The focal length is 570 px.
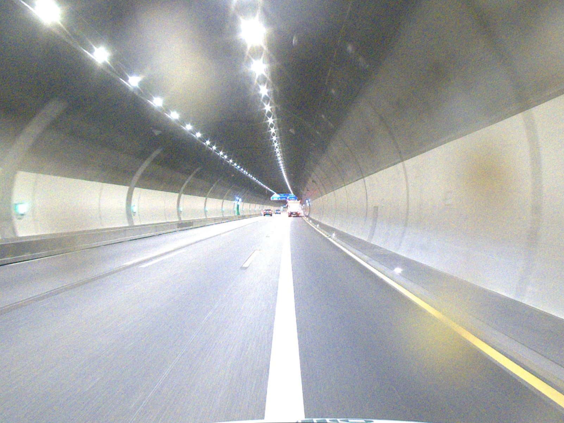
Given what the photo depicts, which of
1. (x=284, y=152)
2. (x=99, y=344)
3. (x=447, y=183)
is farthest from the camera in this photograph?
(x=284, y=152)

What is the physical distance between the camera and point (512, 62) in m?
9.09

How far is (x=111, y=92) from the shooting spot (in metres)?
28.6

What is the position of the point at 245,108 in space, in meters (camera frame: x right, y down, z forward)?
(-2.51, -6.74, 39.27)

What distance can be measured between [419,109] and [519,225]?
5.75m

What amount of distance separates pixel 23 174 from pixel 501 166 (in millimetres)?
23440

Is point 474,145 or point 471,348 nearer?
point 471,348

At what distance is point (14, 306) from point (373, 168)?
18661 mm

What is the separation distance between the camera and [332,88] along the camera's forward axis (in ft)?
72.0

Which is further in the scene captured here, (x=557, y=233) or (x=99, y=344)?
(x=557, y=233)

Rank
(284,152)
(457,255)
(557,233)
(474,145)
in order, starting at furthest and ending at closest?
1. (284,152)
2. (457,255)
3. (474,145)
4. (557,233)

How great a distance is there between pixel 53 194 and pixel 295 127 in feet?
52.3

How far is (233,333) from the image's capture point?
7.03 m

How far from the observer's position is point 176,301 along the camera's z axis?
9.39m

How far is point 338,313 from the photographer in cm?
853

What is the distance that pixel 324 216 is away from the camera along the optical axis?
63.2 m

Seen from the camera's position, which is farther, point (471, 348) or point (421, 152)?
point (421, 152)

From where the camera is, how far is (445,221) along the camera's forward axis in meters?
14.5

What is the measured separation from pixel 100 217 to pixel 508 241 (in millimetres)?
33111

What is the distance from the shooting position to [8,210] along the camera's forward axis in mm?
26389

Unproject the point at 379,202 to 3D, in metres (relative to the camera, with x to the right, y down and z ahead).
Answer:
(4.33, -0.39, 25.28)

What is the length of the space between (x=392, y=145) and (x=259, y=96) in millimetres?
14963

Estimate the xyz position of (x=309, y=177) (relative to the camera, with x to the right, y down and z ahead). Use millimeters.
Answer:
(3406, -3999, 70111)
